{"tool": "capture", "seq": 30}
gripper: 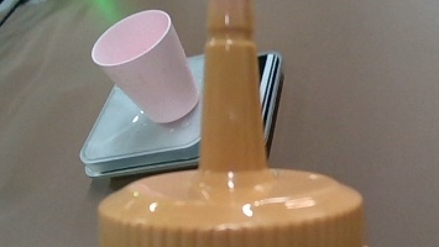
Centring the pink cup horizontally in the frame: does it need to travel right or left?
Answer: right
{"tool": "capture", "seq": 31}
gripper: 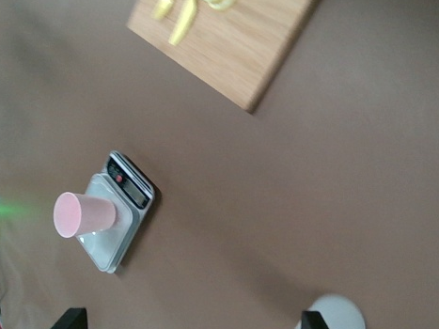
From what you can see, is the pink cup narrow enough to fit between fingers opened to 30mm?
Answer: no
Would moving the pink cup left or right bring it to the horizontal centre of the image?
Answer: right
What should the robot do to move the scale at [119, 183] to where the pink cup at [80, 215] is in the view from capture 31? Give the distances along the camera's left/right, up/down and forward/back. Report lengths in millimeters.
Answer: left by 38mm, down by 51mm, back by 94mm
